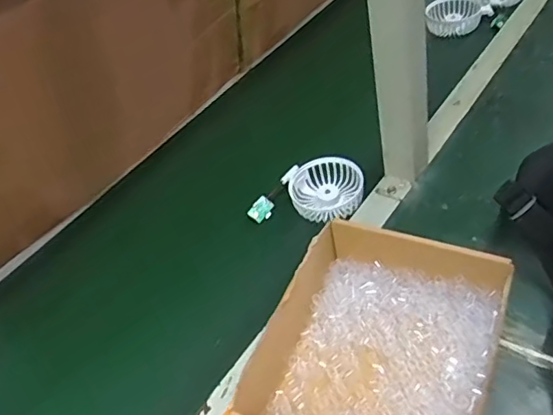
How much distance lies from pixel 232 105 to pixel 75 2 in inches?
10.60

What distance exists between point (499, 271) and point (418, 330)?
0.291 ft

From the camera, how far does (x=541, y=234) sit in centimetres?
48.6

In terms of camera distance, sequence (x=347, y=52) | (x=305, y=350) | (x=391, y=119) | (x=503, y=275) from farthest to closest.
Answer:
1. (x=347, y=52)
2. (x=391, y=119)
3. (x=305, y=350)
4. (x=503, y=275)

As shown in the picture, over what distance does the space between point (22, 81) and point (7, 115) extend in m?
0.04

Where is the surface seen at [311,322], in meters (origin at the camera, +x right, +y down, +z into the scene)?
(0.034, 0.108, 0.497)

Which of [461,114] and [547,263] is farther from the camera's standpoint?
[461,114]

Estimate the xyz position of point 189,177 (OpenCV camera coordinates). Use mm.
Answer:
(-113, -39, 713)

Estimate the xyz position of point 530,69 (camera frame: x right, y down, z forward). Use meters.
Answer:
(0.362, -0.197, 0.744)

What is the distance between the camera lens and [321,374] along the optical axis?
46.4cm

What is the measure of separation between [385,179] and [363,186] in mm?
28

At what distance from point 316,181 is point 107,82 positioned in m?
0.28

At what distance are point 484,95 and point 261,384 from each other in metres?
0.51

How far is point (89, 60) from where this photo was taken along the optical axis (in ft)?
2.10

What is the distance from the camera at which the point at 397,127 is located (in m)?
0.58

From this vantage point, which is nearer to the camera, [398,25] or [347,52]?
[398,25]

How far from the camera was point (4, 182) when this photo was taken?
2.053ft

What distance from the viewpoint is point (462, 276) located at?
0.47m

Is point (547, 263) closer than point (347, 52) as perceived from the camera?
Yes

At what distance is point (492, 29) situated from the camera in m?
0.83

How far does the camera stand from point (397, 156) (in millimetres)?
603

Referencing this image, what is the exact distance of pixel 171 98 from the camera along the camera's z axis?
2.525ft

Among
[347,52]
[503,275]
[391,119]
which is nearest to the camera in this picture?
[503,275]
